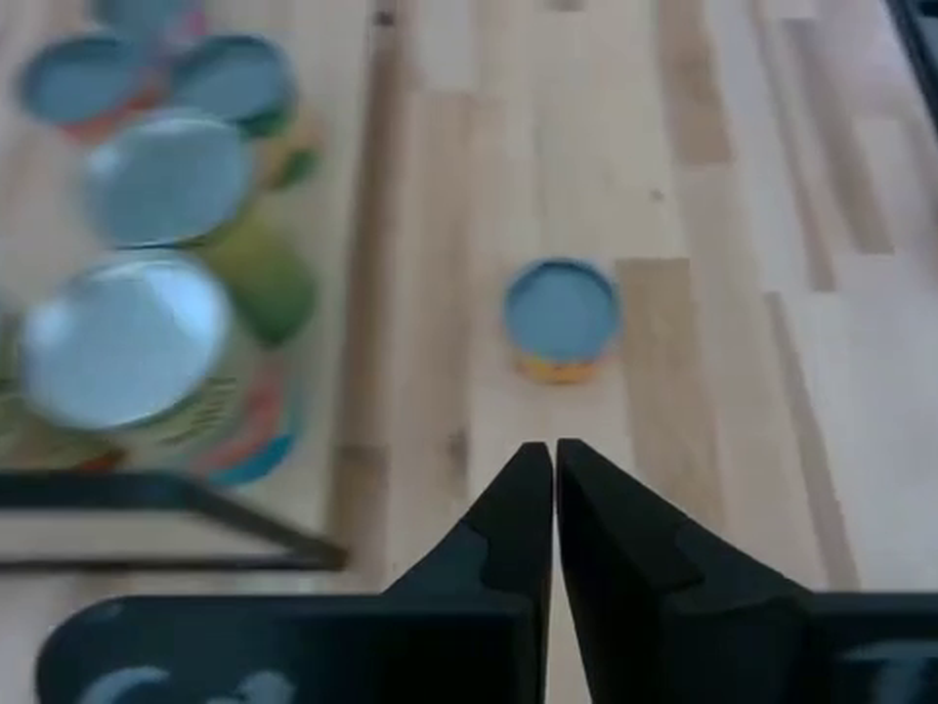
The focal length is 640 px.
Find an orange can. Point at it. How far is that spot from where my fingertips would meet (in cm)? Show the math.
Where the fingertips would meet: at (551, 469), depth ≈ 11.0 cm
Orange can: at (88, 85), depth ≈ 33.1 cm
Ahead = object depth − fingertip depth = 33.1 − 11.0 = 22.1 cm
Right of the fingertips ≈ -22.3 cm
Down from the fingertips ≈ -16.3 cm
Total distance = √(ahead² + right² + down²) = √(22.1² + (-22.3)² + (-16.3)²) = 35.4 cm
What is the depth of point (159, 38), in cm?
38.5
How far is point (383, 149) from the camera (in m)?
0.434
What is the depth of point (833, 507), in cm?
33.3
